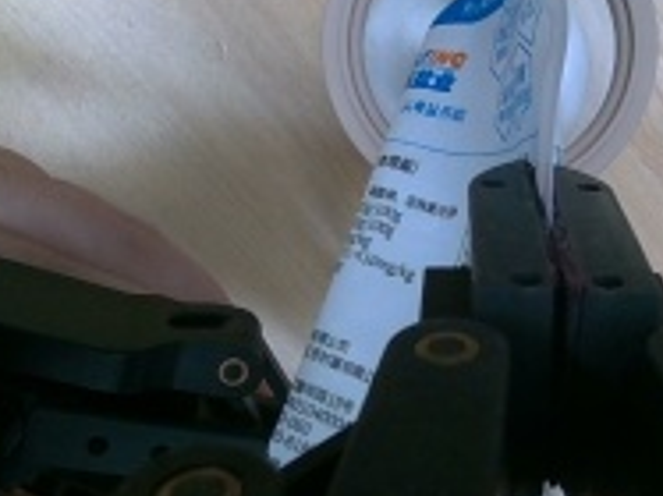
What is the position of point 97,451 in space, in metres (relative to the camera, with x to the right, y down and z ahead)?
(-0.038, 0.034, 0.141)

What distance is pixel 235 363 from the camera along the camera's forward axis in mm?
142

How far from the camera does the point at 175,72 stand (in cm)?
28.0

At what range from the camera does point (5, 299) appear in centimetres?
13.7

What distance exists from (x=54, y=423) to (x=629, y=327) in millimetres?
98

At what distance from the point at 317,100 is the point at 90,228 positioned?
11.3cm

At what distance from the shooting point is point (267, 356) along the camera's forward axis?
0.139 metres

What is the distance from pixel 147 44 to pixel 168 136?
0.033 m

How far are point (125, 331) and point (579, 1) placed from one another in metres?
0.123

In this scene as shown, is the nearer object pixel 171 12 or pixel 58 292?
pixel 58 292

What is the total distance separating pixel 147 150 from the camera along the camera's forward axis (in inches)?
11.26

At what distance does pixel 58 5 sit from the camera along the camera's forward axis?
282 mm

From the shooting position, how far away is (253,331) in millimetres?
141

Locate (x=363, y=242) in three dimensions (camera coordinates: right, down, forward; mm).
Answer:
(6, -1, 148)

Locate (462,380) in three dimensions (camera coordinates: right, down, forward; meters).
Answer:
(0.012, 0.012, 0.069)

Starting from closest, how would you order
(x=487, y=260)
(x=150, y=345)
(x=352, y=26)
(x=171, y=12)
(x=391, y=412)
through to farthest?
(x=391, y=412), (x=487, y=260), (x=150, y=345), (x=352, y=26), (x=171, y=12)

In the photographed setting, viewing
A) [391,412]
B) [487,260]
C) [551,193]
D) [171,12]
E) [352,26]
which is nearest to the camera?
[391,412]

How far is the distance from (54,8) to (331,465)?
25.4 cm

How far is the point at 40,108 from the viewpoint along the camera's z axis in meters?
0.289

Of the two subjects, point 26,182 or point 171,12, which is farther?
point 171,12

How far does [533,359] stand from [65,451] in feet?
0.294

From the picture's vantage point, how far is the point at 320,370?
0.135m

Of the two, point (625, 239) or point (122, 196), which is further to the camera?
point (122, 196)
